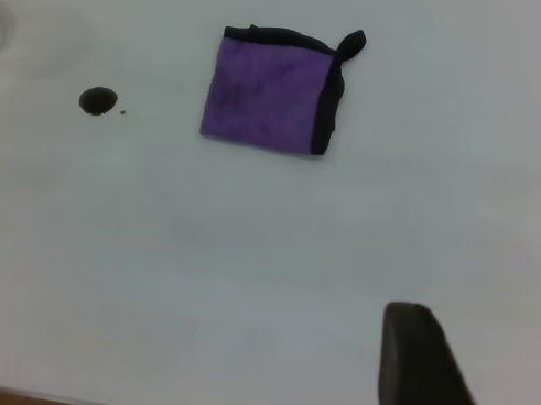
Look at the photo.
(1) Looking at the picture, what's the actual width of the rag? Reply in plain English.
Solution: Side to side, the width of the rag is about 4.6 inches.
